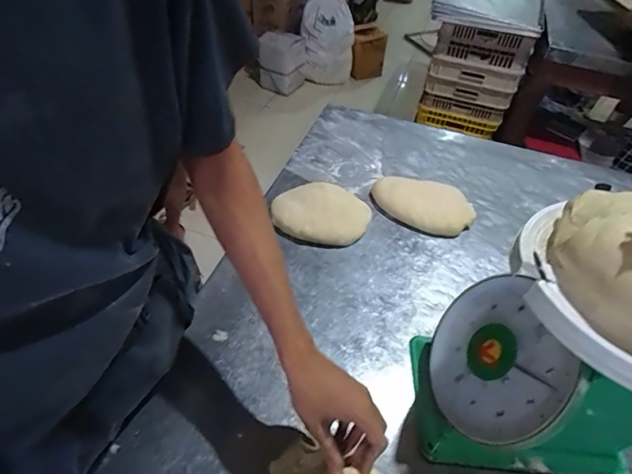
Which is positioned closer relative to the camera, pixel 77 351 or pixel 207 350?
pixel 77 351

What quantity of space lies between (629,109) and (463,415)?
7.468ft

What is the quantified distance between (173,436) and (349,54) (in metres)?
2.376

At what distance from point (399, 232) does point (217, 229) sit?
413mm

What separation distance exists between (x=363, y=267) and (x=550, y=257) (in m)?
0.351

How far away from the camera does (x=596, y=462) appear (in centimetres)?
49.0

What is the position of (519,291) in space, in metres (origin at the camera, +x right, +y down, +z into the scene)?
(0.251, 0.067, 0.485)

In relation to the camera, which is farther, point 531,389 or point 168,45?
point 531,389

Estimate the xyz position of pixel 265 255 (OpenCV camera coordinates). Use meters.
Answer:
(-0.055, 0.020, 0.431)

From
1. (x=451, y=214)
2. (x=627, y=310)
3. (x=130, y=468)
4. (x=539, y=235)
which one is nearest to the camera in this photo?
(x=627, y=310)

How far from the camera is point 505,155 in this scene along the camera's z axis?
938 mm

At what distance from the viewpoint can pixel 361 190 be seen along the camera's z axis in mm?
826

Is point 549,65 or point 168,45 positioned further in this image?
point 549,65

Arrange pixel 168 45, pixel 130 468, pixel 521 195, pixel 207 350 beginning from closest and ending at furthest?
pixel 168 45, pixel 130 468, pixel 207 350, pixel 521 195

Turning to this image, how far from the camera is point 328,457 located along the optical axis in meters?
0.415

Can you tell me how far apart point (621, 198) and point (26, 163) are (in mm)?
472

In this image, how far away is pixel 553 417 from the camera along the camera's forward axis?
1.273 feet

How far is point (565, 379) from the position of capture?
0.396 m

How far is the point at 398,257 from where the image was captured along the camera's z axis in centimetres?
71.9

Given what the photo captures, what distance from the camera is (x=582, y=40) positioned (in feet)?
4.848

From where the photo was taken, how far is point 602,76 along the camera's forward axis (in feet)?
4.644

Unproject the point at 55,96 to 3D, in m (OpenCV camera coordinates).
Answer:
(-0.147, -0.079, 0.222)

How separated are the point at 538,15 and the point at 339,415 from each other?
1.656 metres
